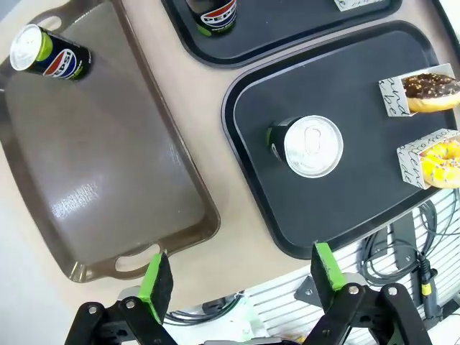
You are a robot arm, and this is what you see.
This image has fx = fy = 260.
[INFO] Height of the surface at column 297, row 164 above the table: 12.1 centimeters
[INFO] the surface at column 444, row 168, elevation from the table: 7.6 centimeters
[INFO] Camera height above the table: 32.9 centimeters
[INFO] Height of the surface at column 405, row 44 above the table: 0.0 centimeters
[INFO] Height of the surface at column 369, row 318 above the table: 25.6 centimeters
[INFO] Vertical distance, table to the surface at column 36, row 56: 12.2 centimeters
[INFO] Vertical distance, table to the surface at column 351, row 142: 0.0 centimeters
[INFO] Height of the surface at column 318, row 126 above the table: 12.2 centimeters
